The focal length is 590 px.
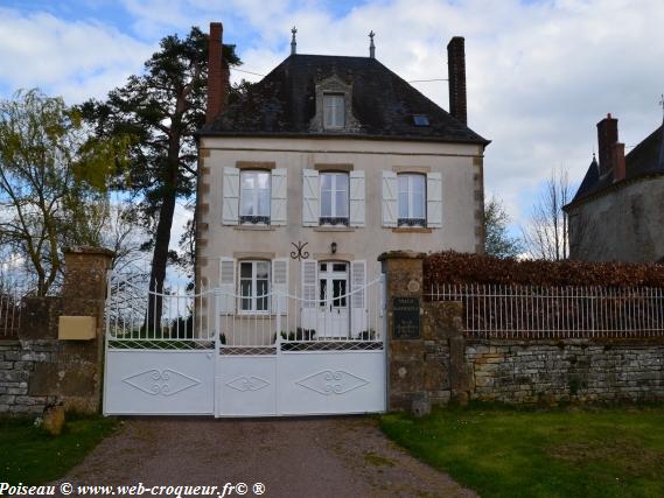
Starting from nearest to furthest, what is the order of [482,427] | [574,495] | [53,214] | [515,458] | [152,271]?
[574,495], [515,458], [482,427], [53,214], [152,271]

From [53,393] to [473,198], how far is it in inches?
489

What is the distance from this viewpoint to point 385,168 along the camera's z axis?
54.8ft

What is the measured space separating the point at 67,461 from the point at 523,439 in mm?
4957

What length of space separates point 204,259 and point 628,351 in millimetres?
10614

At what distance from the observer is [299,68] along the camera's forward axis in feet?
62.3

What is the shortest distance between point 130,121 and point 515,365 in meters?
17.4

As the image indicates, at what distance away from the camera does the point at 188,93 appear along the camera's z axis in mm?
22566

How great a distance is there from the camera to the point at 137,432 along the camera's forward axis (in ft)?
24.1

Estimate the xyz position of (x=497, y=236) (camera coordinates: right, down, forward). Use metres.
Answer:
(9.33, -0.72, 33.23)

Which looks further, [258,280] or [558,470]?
[258,280]

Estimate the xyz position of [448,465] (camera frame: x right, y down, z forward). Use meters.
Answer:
(1.19, 2.21, 6.01)

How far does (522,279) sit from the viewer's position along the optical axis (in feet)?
31.8

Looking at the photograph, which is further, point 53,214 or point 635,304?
point 53,214

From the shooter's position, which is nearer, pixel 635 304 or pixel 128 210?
pixel 635 304

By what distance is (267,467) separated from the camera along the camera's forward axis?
6.00m

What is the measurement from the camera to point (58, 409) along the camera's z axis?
6984 millimetres

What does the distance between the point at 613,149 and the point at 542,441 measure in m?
20.2

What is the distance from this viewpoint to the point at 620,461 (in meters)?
6.01

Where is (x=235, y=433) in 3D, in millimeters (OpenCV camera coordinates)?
(-1188, 2263, 7322)

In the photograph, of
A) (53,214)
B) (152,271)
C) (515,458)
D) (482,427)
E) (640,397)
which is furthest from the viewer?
(152,271)

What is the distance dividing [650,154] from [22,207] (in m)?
21.5

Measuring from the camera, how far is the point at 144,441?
6.97 m
